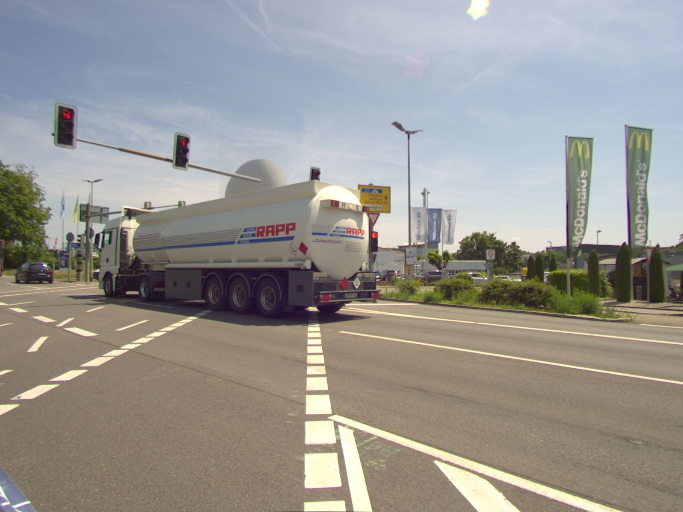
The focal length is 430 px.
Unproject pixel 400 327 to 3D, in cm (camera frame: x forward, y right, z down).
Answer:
(1100, 150, 177)

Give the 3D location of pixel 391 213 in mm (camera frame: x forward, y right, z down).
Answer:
(10895, 1258, -1051)

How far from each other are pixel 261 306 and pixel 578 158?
71.8 feet

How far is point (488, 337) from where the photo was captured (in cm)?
942

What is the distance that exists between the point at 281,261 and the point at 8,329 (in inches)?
266

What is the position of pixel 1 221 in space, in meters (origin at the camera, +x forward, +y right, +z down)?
(64.91, -53.50, -5.31)

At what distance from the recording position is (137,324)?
36.9ft

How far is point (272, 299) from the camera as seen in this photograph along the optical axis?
35.7 feet

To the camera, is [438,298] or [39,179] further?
[39,179]

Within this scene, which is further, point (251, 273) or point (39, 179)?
point (39, 179)

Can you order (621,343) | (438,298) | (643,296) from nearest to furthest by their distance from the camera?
1. (621,343)
2. (438,298)
3. (643,296)

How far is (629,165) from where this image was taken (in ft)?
75.8

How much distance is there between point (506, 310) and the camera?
1510 centimetres

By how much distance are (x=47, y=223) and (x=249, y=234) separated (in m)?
84.3

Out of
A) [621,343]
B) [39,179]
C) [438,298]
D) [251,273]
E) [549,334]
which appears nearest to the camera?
[621,343]

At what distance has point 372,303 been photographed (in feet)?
33.5

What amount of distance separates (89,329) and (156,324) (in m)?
1.51

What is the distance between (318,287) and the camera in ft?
31.8

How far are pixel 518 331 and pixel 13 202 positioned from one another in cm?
7930

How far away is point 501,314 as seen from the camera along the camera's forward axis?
14752mm

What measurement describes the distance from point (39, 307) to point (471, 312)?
51.8ft

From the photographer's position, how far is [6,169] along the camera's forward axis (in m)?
70.2

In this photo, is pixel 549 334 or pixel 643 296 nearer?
pixel 549 334
